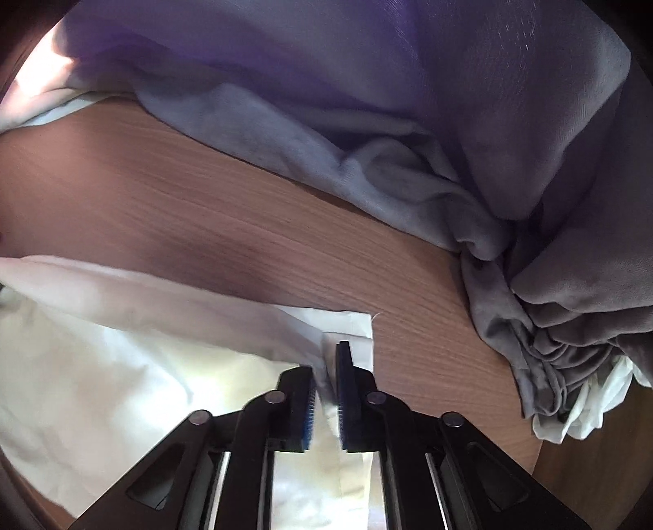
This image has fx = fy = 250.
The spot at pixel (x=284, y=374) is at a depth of 10 cm.
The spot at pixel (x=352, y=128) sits 14 cm from the camera.
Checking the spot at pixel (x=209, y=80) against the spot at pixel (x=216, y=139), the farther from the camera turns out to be the spot at pixel (x=216, y=139).
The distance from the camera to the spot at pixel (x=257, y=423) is 6 cm.
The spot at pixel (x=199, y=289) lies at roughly 13 cm from the camera.
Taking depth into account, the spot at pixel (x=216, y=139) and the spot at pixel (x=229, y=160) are 2 cm apart.
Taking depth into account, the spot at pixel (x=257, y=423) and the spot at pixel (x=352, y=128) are 17 cm apart.
